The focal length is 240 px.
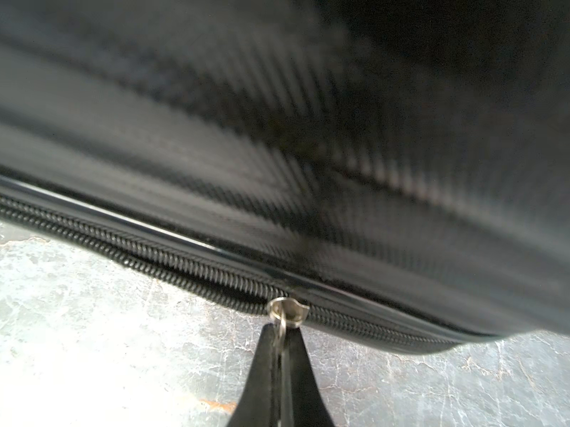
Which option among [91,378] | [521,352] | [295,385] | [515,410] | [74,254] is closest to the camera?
[295,385]

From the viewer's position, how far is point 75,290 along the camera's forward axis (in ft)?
0.530

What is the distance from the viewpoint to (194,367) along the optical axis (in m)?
0.163

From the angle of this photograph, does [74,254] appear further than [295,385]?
Yes

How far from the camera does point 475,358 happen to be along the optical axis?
216 millimetres

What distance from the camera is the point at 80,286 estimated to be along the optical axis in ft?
0.534

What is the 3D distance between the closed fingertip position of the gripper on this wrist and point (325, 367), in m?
0.110

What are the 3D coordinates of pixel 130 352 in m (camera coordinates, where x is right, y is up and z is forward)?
(-0.102, -0.085, 0.157)

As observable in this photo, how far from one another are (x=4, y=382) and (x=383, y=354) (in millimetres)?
250

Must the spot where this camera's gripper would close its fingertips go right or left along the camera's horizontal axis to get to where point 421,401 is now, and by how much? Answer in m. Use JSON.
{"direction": "right", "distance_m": 0.108}

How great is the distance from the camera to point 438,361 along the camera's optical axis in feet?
0.678

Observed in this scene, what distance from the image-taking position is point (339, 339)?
19.2 centimetres

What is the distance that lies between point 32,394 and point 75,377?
0.82 inches

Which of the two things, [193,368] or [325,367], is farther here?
[325,367]

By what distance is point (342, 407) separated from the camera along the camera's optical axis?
0.177 metres

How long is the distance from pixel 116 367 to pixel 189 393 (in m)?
0.049

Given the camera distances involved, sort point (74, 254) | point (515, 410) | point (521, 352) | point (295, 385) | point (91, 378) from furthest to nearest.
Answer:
point (521, 352) → point (515, 410) → point (74, 254) → point (91, 378) → point (295, 385)

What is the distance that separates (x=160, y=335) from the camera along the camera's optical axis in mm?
164

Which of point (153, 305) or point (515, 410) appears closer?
point (153, 305)

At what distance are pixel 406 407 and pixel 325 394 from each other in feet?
0.214

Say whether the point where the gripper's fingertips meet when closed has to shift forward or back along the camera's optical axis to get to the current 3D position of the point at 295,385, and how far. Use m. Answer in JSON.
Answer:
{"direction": "back", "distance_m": 0.028}

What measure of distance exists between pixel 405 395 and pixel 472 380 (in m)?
0.067

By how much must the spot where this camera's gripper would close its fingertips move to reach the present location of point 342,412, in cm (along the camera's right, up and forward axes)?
(4.3, -8.4, 7.9)

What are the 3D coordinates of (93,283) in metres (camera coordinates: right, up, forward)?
(-0.134, -0.045, 0.165)

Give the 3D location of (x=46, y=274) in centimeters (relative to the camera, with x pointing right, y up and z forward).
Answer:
(-16.3, -3.9, 16.0)

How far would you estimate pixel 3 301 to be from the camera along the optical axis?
0.150m

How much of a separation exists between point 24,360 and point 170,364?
3.31 inches
